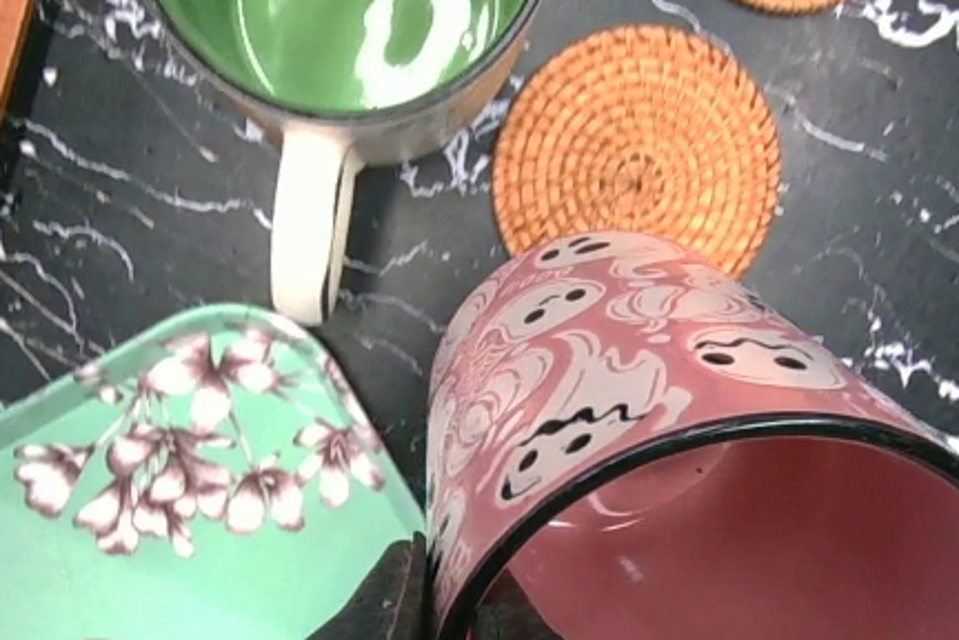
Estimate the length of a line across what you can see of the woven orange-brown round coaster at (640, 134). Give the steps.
Actual size ≈ 10.2 cm
Edge pixels: (504, 130), (778, 159)
Size in the image = √((778 − 504)² + (159 − 130)²) = 276 px
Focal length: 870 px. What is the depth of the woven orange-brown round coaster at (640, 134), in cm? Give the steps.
Distance = focal length × actual size / size in the image = 870 × 10.2 / 276 = 32.2 cm
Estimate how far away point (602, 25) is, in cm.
31.2
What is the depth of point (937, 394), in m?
0.35
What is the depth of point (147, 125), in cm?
31.4
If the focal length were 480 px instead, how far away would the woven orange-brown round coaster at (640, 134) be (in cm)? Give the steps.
Distance = focal length × actual size / size in the image = 480 × 10.2 / 276 = 17.7 cm
